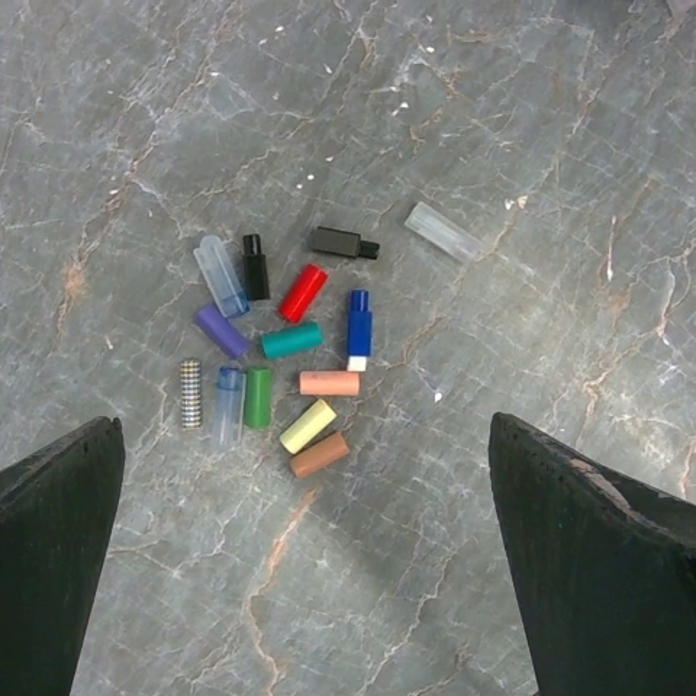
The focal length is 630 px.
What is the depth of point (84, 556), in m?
0.12
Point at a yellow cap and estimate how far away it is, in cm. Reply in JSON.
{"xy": [316, 419], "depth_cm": 32.4}
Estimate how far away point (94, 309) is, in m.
0.33
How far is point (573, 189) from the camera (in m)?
0.33
